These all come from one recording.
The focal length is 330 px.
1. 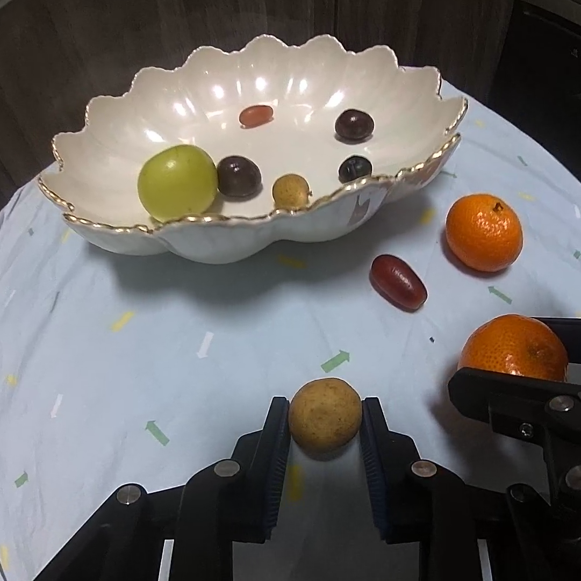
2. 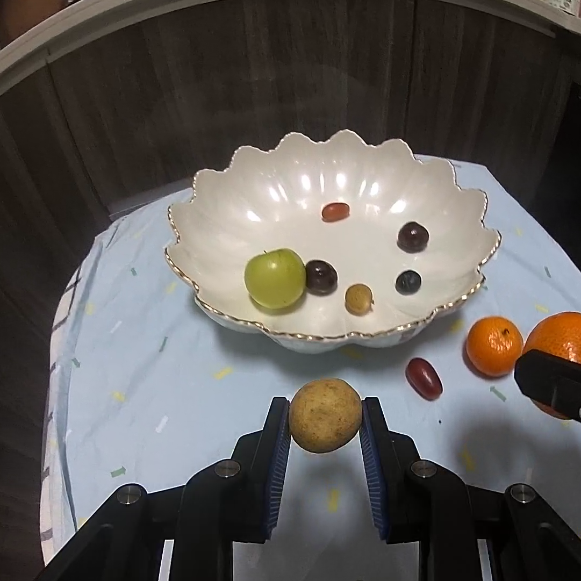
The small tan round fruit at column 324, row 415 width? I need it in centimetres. 2.6 cm.
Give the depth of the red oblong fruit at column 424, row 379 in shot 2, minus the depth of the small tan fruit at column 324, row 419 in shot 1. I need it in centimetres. 12.0 cm.
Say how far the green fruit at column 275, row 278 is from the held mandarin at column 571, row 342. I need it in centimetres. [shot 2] 19.5 cm.
